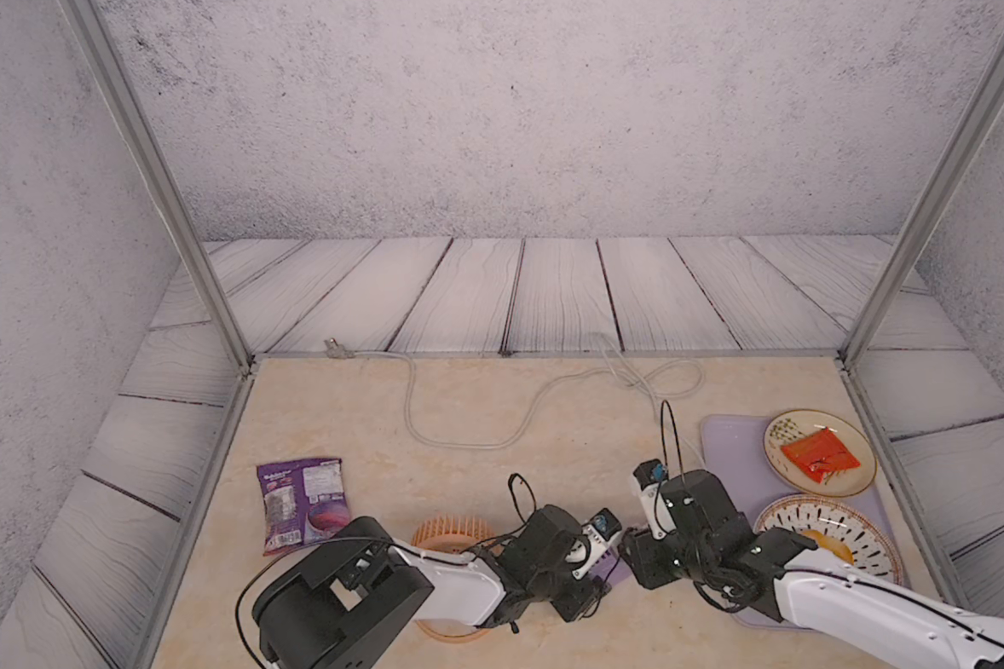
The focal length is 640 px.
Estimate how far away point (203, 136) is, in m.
0.943
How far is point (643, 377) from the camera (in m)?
1.187
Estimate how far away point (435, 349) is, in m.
1.267
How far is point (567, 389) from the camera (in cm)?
118.7
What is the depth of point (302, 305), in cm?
118.7
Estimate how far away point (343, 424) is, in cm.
113.8
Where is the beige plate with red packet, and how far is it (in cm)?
(818, 450), 106.4 cm
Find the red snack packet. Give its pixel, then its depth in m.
(820, 453), 1.052 m
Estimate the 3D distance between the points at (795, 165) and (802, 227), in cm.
11.9
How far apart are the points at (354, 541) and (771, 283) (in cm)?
91.6
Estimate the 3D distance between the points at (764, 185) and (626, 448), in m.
0.474
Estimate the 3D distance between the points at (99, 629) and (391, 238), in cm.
70.6
